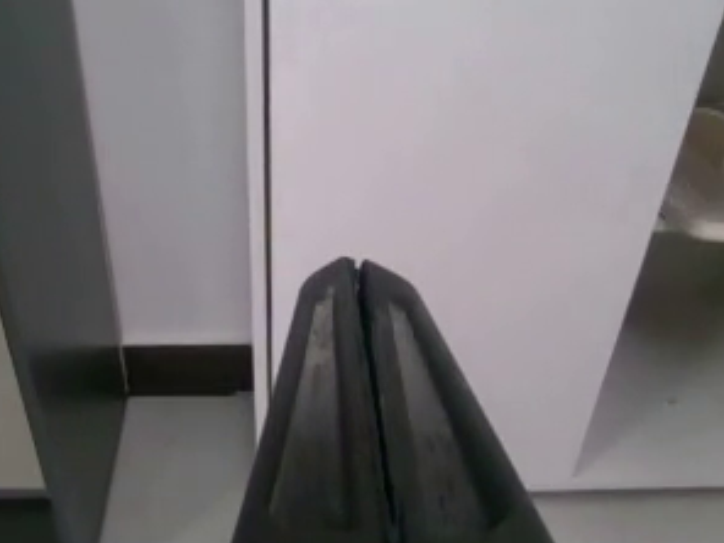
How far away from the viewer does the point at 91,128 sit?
73.3 centimetres

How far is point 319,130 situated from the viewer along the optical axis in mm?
464

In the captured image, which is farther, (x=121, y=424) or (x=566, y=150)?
(x=121, y=424)

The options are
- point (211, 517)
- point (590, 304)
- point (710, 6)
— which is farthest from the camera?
point (211, 517)

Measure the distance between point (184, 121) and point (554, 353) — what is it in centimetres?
39.1

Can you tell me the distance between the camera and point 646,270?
87.0 cm

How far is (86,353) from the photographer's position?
71.3 centimetres

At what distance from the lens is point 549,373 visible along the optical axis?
592 mm

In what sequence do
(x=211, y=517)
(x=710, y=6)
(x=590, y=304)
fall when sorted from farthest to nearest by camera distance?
(x=211, y=517), (x=590, y=304), (x=710, y=6)

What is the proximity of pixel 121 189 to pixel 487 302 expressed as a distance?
40.2cm

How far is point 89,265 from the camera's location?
0.717 meters

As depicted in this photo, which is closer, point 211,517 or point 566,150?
point 566,150

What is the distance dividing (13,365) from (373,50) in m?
0.323

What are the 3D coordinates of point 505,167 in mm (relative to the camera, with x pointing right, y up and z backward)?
(83, 61, -492)

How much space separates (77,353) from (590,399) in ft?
1.372

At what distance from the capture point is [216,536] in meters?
0.760

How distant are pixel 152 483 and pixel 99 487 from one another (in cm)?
6.9

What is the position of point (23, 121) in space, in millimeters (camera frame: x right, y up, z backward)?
(-229, 101, -535)

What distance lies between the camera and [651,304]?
0.840 meters

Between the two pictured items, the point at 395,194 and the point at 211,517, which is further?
the point at 211,517

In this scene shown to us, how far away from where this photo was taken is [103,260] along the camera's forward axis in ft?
2.580

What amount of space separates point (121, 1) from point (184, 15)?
54mm

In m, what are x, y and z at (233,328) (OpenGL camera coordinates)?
(-0.143, -0.064, -0.878)
